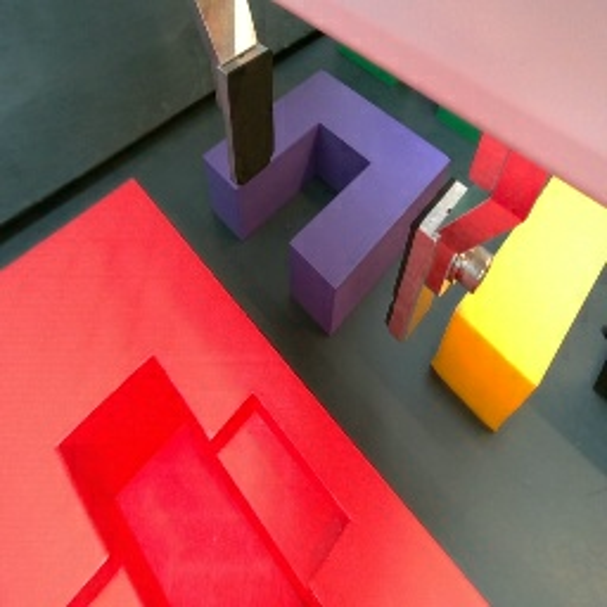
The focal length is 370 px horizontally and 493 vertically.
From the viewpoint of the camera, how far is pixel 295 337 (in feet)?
0.624

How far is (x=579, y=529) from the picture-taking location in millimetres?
152

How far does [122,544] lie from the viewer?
0.387 ft

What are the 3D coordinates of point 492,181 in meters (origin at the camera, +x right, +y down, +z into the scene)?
(0.048, -0.023, 0.090)

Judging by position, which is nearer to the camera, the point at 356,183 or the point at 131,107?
the point at 356,183

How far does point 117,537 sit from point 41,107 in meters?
0.199

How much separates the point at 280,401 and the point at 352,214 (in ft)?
0.319

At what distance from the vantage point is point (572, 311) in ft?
0.505

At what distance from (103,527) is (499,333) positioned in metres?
0.150

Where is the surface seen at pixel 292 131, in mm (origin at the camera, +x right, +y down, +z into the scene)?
(-2, -77, 218)

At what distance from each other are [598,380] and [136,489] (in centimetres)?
21.4

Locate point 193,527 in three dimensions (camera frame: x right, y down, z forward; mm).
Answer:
(-40, 64, 143)

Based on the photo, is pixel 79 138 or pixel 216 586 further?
pixel 79 138

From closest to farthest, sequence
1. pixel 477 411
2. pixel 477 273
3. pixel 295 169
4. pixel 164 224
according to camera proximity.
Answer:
1. pixel 477 273
2. pixel 164 224
3. pixel 477 411
4. pixel 295 169

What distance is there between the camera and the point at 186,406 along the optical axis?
0.119 meters

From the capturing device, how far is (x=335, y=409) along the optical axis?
0.173 metres

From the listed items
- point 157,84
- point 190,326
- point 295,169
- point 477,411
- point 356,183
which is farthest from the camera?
point 157,84

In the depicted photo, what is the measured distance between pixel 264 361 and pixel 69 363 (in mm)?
64

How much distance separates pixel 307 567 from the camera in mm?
104

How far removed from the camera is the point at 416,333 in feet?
0.631

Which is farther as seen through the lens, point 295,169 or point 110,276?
point 295,169

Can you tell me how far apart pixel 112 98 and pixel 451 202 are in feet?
0.743

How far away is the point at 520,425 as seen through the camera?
171 millimetres
